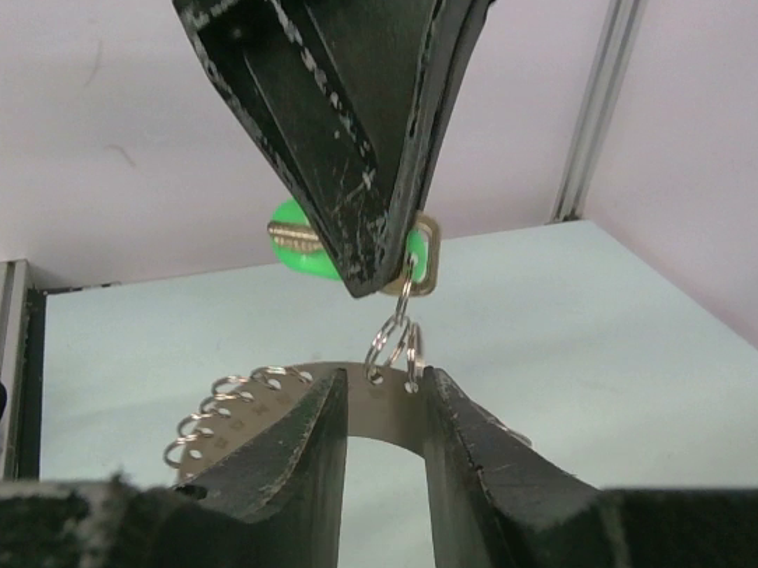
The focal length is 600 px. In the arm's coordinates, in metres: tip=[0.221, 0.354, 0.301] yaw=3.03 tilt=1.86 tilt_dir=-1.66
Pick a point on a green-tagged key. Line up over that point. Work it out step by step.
Green-tagged key: pixel (295, 246)
Where the gripper would land: (382, 404)
Error right in the picture ≈ -0.027 m
Error up in the picture ≈ 0.040 m
Picture right, in the arm's axes = (cos(yaw), sin(yaw)) = (cos(3.03), sin(3.03)) = (-0.994, 0.111)
Picture up, in the arm's axes = (-sin(yaw), cos(yaw)) = (-0.111, -0.994)
Move = error right · picture right + error up · picture up = -0.027 · (-0.994, 0.111) + 0.040 · (-0.111, -0.994) = (0.022, -0.043) m
Goal = tip + move = (0.221, 0.354) + (0.022, -0.043) = (0.243, 0.311) m
Distance to move = √(0.022² + (-0.043)²) = 0.048 m
Lined up to begin with (within 0.02 m)? 0.048 ≥ 0.02, so no
